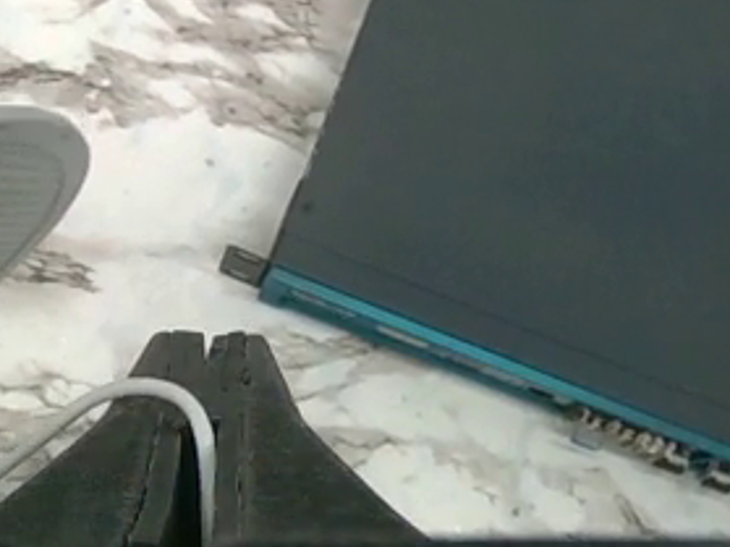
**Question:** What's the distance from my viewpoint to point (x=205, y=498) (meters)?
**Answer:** It's roughly 0.087 m from the lens.

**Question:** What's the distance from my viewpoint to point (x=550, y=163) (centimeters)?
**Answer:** It's 47.7 cm away.

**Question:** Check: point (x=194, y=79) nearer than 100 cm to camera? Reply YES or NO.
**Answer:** YES

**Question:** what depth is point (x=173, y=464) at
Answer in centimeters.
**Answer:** It's roughly 9.3 cm from the lens.

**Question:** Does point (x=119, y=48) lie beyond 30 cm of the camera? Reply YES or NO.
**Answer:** YES

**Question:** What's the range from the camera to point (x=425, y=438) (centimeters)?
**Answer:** It's roughly 47.6 cm from the lens.

